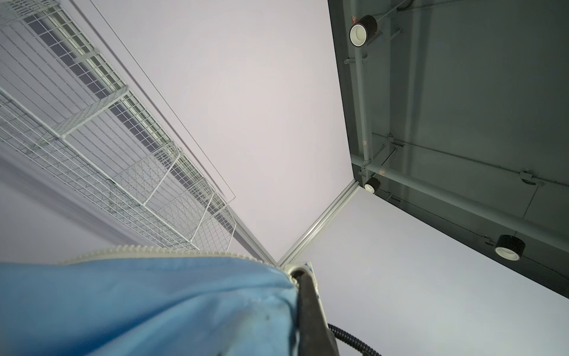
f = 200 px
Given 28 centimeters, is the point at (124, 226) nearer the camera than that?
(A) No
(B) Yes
A

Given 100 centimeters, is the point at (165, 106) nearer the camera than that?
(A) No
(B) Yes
B

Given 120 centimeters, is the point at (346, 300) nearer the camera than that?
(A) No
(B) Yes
B

